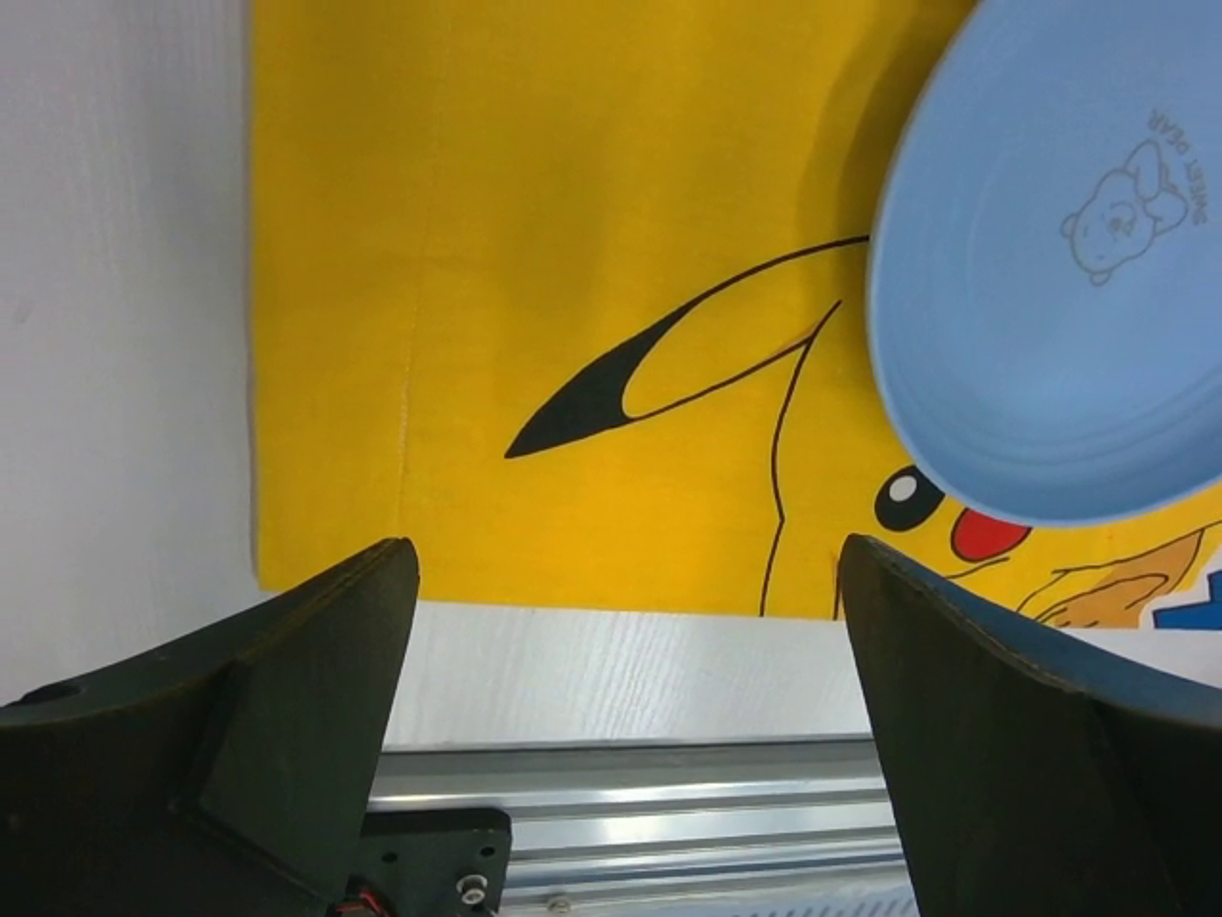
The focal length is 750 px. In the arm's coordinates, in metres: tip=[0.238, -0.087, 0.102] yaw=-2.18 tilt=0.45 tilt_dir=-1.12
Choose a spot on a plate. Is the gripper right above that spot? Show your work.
Plate: pixel (1070, 287)
Going straight down, the gripper lands at: (561, 393)
Offset right in the picture ≈ 0.167 m
Offset up in the picture ≈ 0.024 m
Picture right, in the arm's axes = (cos(yaw), sin(yaw)) = (cos(-2.18), sin(-2.18)) = (-0.572, -0.820)
Picture up, in the arm's axes = (-sin(yaw), cos(yaw)) = (0.820, -0.572)
Move = offset right × picture right + offset up × picture up = 0.167 × (-0.572, -0.820) + 0.024 × (0.820, -0.572) = (-0.076, -0.151) m
Goal = tip + move = (0.238, -0.087) + (-0.076, -0.151) = (0.162, -0.238) m
Length of the move = √((-0.076)² + (-0.151)²) = 0.169 m
Lined up (within 0.02 m)? 0.169 ≥ 0.02, so no
